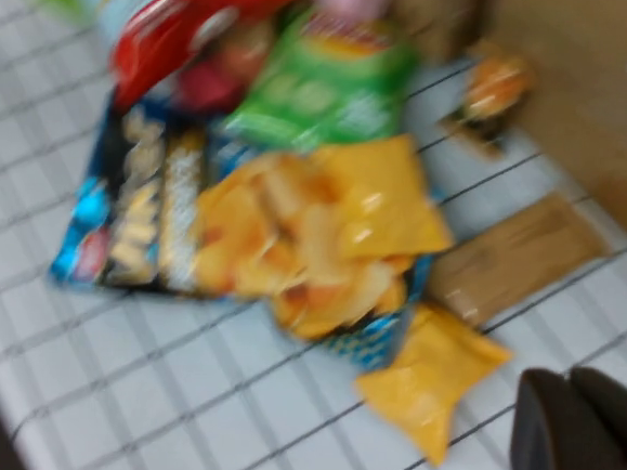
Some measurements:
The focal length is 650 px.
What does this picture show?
A blurry view of colourful snack packets, some yellow, green, red and blue, piled on a white surface with dark grid lines, with brown cardboard-like objects nearby.
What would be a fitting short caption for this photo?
Blurry pile of colourful snack packets
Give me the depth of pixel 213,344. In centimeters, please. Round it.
45 centimetres
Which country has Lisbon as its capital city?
Lisbon is the capital of Portugal.
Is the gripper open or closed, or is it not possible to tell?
Can't tell from this view
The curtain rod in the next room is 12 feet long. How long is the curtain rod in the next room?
The curtain rod in the next room is 12 feet long.
